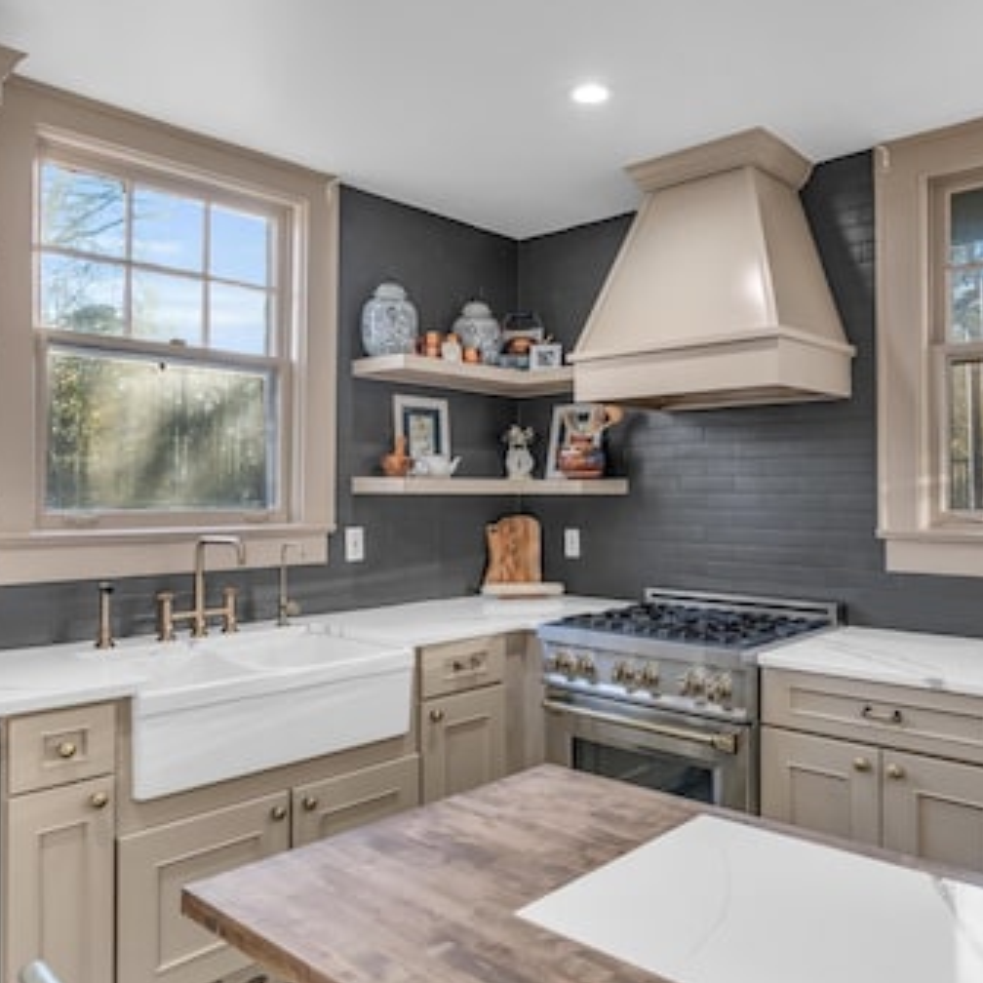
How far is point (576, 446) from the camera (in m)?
4.066
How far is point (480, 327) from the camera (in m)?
3.850
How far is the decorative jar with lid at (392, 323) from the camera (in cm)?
352.5
